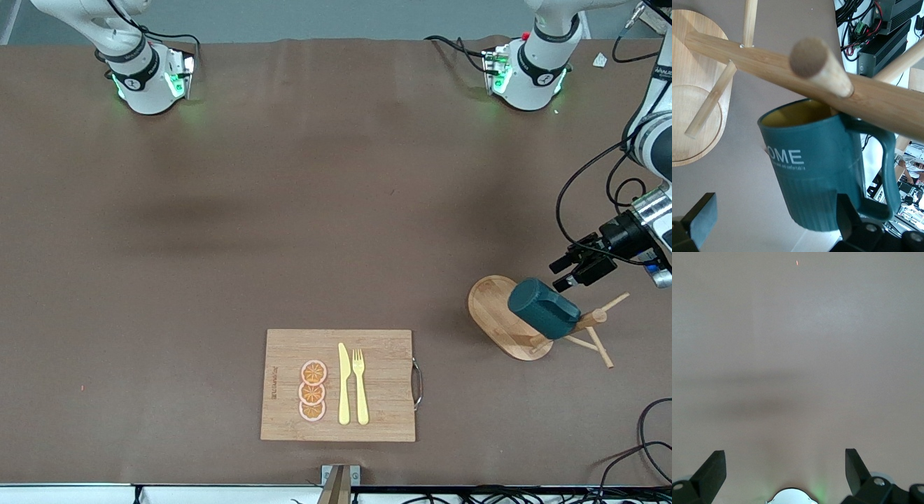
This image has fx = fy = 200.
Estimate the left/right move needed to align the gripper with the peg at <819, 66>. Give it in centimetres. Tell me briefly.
Looks like 1.9 centimeters right.
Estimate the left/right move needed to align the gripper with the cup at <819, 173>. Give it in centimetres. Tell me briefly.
Looks like 3.2 centimeters right.
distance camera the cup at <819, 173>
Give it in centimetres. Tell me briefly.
Close to 14.4 centimeters.
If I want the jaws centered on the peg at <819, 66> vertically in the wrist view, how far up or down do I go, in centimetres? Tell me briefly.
A correction of 8.9 centimeters up.
